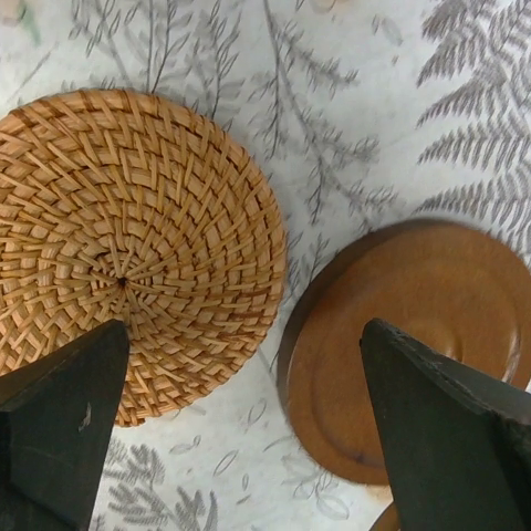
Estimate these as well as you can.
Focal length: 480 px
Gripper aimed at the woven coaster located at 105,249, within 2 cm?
No
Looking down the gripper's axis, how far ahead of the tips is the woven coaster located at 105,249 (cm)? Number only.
1.5
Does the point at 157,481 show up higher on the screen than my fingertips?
No
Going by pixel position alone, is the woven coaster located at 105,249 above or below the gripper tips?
Above
